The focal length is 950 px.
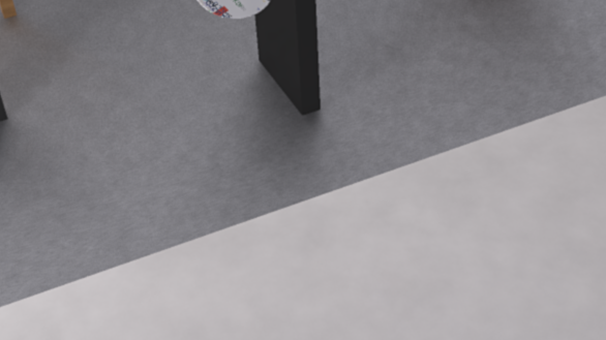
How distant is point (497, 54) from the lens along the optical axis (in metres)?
2.650

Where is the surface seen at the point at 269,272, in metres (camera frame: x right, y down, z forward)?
(-0.029, 0.087, 0.808)

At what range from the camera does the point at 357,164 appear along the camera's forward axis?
231.8 centimetres

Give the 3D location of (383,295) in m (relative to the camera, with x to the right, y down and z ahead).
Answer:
(0.066, 0.103, 0.783)

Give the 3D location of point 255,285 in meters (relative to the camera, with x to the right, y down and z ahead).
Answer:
(-0.039, 0.097, 0.797)

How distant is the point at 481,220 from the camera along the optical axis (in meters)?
0.844

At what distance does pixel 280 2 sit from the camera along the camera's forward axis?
2348 mm

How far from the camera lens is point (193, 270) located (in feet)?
2.670

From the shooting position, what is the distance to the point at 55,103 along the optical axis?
8.433ft

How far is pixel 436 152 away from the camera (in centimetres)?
234.0

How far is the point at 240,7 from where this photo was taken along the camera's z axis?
33.41 inches

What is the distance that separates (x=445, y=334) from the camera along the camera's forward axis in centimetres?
74.9
